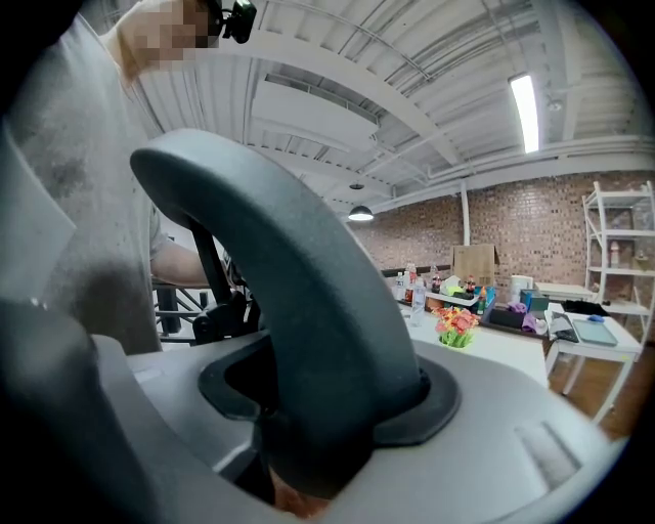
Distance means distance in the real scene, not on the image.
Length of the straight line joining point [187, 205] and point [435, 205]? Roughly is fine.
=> Somewhere around 12 feet.
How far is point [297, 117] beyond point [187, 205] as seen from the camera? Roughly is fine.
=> Just about 4 feet.
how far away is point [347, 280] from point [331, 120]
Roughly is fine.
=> The distance is about 7 feet.
